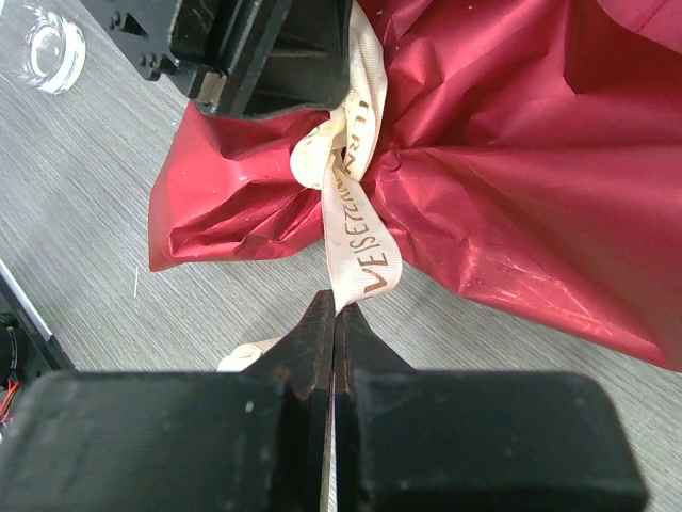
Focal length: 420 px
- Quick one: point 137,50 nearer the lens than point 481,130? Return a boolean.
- True
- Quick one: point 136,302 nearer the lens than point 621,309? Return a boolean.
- False
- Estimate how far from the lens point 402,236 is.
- ~18.9 centimeters
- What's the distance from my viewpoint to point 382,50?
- ~17.7 centimeters
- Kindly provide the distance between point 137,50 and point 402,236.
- ~12.2 centimeters
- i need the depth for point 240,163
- ~19.9 centimeters
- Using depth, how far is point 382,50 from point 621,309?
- ~13.8 centimeters
